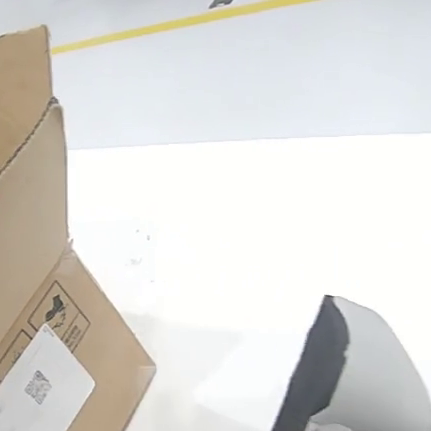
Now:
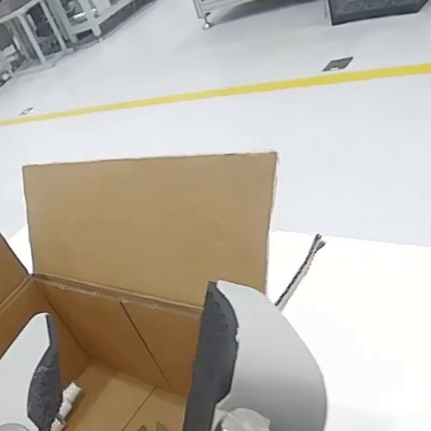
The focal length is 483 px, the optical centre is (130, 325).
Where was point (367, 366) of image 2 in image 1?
[274, 264]
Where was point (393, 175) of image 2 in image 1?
[290, 104]
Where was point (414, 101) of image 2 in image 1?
[303, 30]
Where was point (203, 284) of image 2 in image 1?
hidden
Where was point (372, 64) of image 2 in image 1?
out of view
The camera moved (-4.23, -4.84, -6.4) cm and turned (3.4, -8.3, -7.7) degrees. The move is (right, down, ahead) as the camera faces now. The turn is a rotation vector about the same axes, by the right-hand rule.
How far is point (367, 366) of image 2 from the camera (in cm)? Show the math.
Same point in image 1: (274, 264)
Lens distortion: too large to triangulate
Depth ≈ 46.6 cm
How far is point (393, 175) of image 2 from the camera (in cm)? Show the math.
Same point in image 1: (290, 104)
Lens distortion: too large to triangulate
Depth ≈ 157.2 cm
